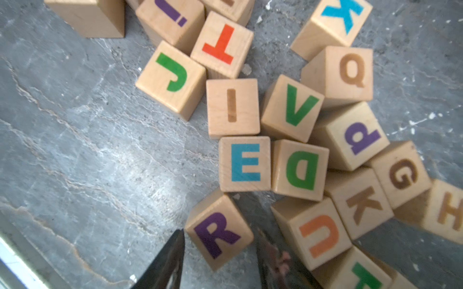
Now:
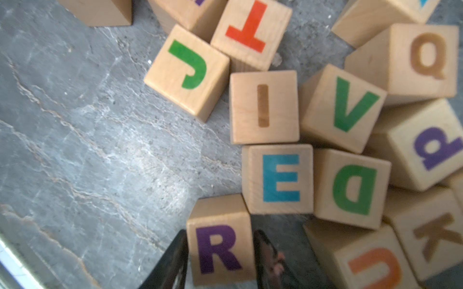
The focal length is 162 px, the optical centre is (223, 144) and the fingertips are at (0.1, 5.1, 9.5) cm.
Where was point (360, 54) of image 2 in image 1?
[309, 67]
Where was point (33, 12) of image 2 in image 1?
[33, 23]
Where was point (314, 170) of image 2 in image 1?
[271, 156]
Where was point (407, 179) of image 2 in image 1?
[341, 162]
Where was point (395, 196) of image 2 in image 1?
[333, 176]
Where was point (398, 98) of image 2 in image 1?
[333, 101]
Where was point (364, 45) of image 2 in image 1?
[312, 60]
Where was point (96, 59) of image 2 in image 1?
[91, 65]
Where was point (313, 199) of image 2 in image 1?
[270, 179]
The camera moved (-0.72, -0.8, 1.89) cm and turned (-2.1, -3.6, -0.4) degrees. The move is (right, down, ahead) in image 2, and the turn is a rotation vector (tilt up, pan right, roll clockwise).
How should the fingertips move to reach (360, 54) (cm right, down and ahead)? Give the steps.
Same point in image 1: (309, 67)
Lens distortion: small
Without the rotation = (309, 67) rotated by (2.1, 3.6, 0.4) degrees = (325, 57)
Shift in x = 325 - 360 = -35 px
Pixels from centre = 325 - 223 = 102 px
Depth = (focal length × move right - pixels from centre × move ahead) / shift = (162 × (-0.72) - 102 × 1.89) / (-35) = (-116.64 - 192.78) / (-35) = -309.42 / (-35) = 8.8 cm
Right of the camera ≈ 7.4 cm
Down from the camera ≈ -4.6 cm
Offset = (right, down, depth) - fingertips = (7.4, -4.6, 8.8) - (0.1, 5.1, 9.5) = (7.3, -9.7, -0.7) cm
Between the fingers? no
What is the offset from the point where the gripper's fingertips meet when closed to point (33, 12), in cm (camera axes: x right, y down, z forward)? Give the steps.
Same point in image 1: (33, 23)
Lens distortion: small
Without the rotation = (33, 23) rotated by (2.1, 3.6, 0.4) degrees = (52, 21)
Shift in x = 52 - 33 = 19 px
Pixels from centre = 52 - 223 = -171 px
Depth = (focal length × move right - pixels from centre × move ahead) / shift = (162 × (-0.72) - (-171) × 1.89) / 19 = (-116.64 - (-323.19)) / 19 = 206.55 / 19 = 10.9 cm
Right of the camera ≈ -12.8 cm
Down from the camera ≈ -8.4 cm
Offset = (right, down, depth) - fingertips = (-12.8, -8.4, 10.9) - (0.1, 5.1, 9.5) = (-12.9, -13.5, 1.4) cm
Between the fingers? no
